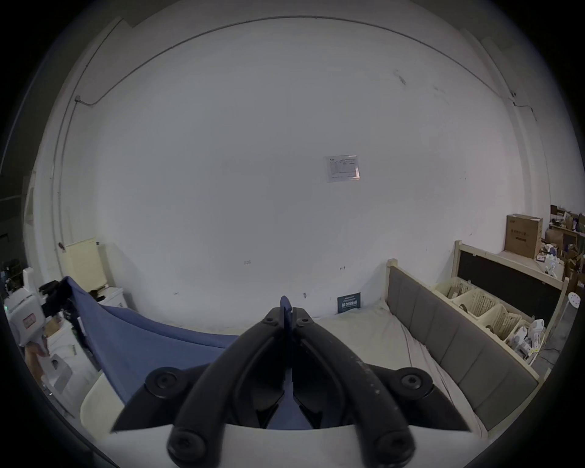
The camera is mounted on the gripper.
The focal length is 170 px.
The z-distance from the camera to pixel (415, 255) is 1.106 m.
The distance from the camera to pixel (412, 305) comes out to 0.736 m.
In the depth comparison of pixel (192, 293) and pixel (293, 84), the closer one is pixel (293, 84).
